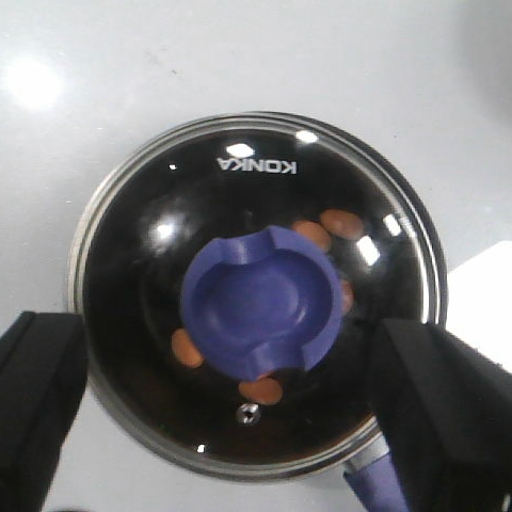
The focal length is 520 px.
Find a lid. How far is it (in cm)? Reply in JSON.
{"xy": [242, 256], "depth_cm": 19.0}
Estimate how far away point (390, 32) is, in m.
0.326
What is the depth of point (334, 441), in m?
0.233
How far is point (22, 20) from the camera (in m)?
0.331
